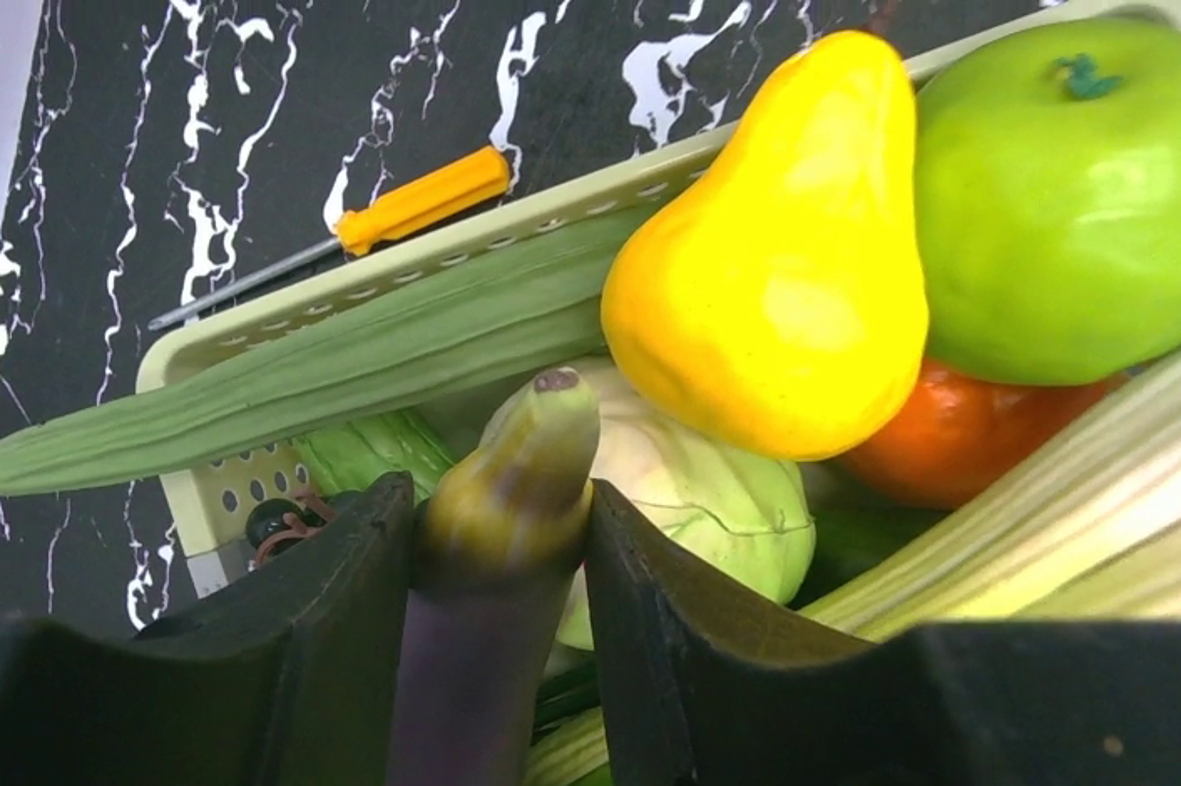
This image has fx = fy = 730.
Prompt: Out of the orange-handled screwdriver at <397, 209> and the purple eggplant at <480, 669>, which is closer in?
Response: purple eggplant

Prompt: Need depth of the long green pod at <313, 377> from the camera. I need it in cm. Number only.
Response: 19.5

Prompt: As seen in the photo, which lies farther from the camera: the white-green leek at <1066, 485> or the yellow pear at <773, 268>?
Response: white-green leek

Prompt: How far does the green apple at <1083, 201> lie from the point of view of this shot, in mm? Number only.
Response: 139

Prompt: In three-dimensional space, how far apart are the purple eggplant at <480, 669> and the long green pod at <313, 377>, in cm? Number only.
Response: 9.5

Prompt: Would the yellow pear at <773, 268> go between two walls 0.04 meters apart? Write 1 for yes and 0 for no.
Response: 0

